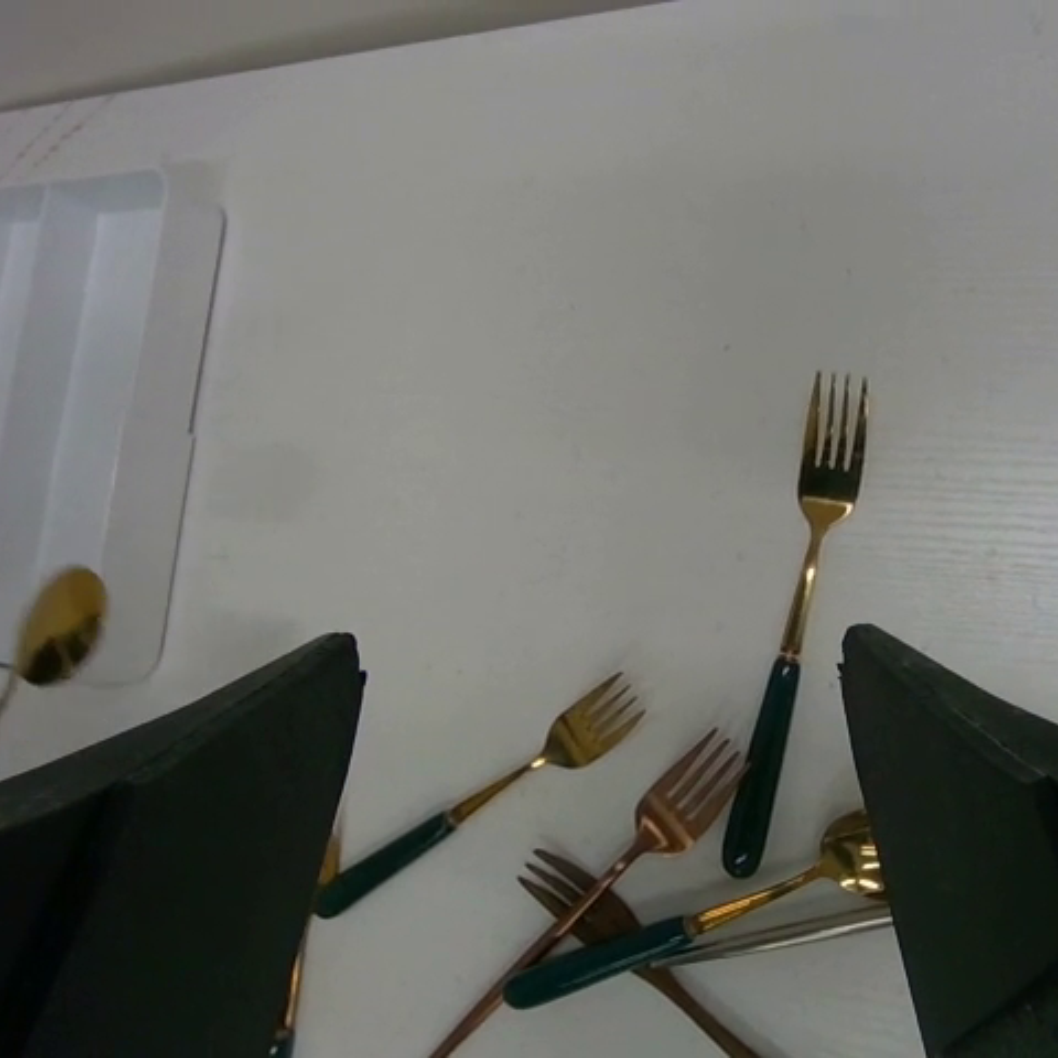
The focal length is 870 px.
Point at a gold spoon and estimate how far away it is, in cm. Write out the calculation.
Pixel: (60, 633)
Endpoints: (16, 650), (69, 677)
Size in the image = sqrt((69 - 16)^2 + (677 - 650)^2) = 59 px
Real size ≈ 2.1 cm
Distance = focal length * real size / size in the image = 870 * 2.1 / 59 = 31.0 cm
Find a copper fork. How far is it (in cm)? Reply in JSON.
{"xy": [686, 799], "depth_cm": 33.8}
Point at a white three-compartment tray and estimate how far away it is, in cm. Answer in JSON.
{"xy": [65, 292], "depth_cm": 49.7}
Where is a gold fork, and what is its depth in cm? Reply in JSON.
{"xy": [594, 726], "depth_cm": 35.7}
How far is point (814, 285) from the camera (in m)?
0.347
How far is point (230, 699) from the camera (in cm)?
10.9
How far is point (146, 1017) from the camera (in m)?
0.083
